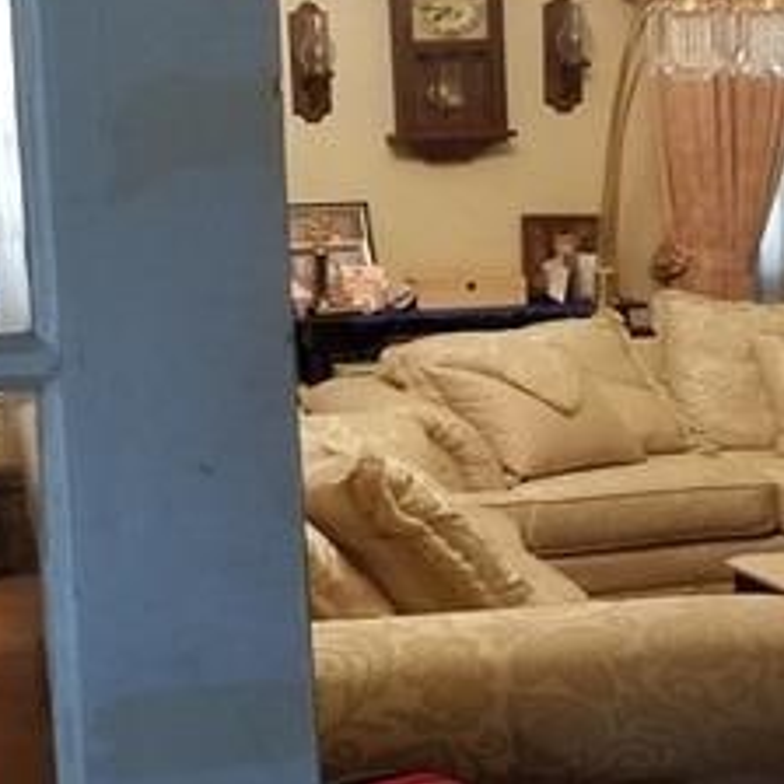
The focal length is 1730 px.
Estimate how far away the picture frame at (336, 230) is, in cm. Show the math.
Edge pixels: (288, 230), (373, 230)
Physical span ≈ 27.1 cm
Apparent span = 373 − 288 = 85 px
Depth = focal length × physical span / apparent span = 1730 × 27.1 / 85 = 551.6 cm
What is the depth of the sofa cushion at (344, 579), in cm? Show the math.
Edge pixels: (305, 525), (390, 616)
Physical span ≈ 19.0 cm
Apparent span = √((390 − 305)² + (616 − 525)²) = 125 px
Depth = focal length × physical span / apparent span = 1730 × 19.0 / 125 = 263.0 cm
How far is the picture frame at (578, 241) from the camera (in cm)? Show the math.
Edge pixels: (542, 212), (542, 297)
Physical span ≈ 27.9 cm
Apparent span = 297 − 212 = 85 px
Depth = focal length × physical span / apparent span = 1730 × 27.9 / 85 = 567.8 cm
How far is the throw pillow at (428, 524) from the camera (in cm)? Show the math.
Edge pixels: (323, 447), (480, 610)
Physical span ≈ 35.6 cm
Apparent span = √((480 − 323)² + (610 − 447)²) = 226 px
Depth = focal length × physical span / apparent span = 1730 × 35.6 / 226 = 272.5 cm
